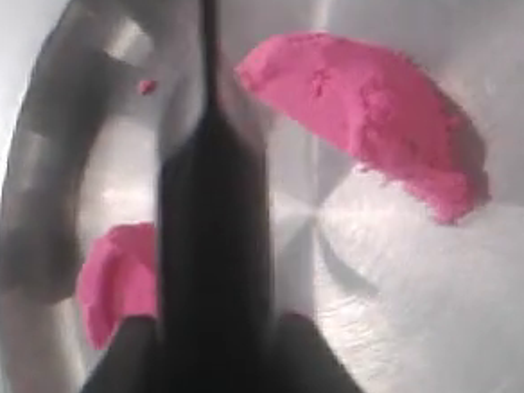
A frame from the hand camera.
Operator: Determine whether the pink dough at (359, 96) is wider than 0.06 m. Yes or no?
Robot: No.
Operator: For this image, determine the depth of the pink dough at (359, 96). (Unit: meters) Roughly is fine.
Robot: 0.25 m.
